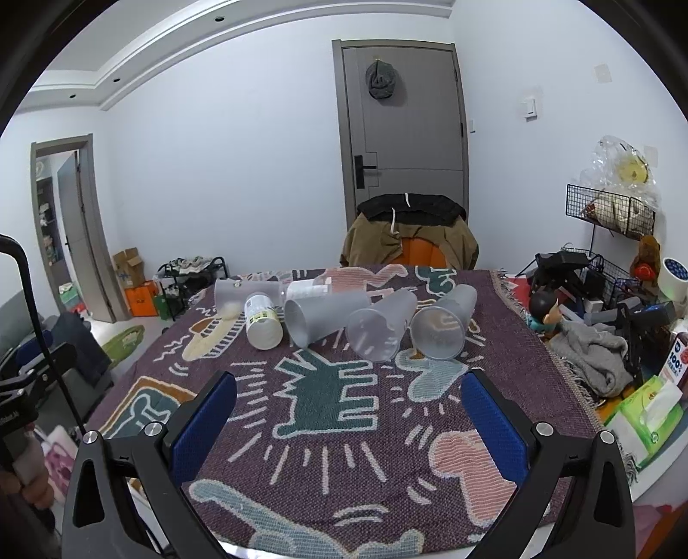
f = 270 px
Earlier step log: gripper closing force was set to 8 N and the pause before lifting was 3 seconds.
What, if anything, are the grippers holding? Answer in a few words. Nothing, they are empty.
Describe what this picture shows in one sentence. Two dark robot arms with blue pads reach over a table covered by a patterned purple cloth, with several cups lying on it and a grey door in the white wall behind.
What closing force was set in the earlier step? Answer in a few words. 8 N
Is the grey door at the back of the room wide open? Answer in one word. No
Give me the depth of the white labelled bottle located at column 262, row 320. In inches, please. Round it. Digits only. 17
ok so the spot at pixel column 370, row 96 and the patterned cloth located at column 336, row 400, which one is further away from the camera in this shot spot at pixel column 370, row 96
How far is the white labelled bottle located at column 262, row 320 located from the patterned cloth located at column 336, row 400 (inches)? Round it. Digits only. 7
